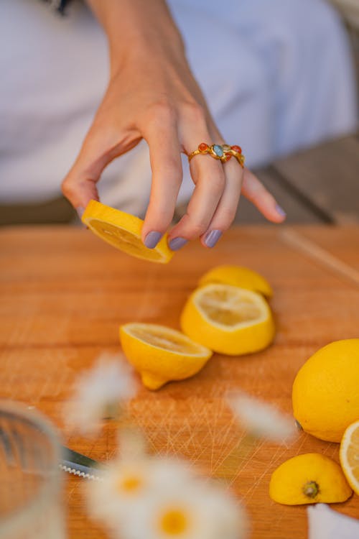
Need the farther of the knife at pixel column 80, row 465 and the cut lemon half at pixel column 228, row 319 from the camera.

The cut lemon half is the farther one.

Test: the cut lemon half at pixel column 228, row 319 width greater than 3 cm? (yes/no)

Yes.

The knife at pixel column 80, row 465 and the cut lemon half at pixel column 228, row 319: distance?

Estimated: 0.164 m.

